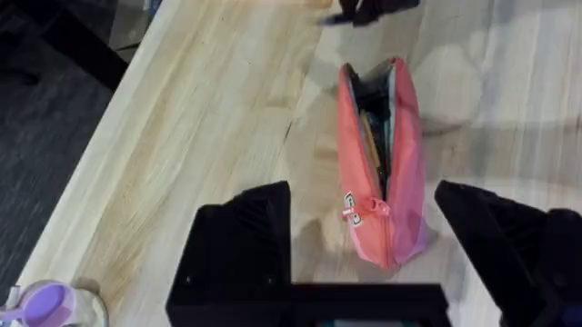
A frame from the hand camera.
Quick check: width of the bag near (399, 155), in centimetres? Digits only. 8.6
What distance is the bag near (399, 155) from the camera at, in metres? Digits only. 0.331
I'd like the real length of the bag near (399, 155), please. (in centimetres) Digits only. 24.1
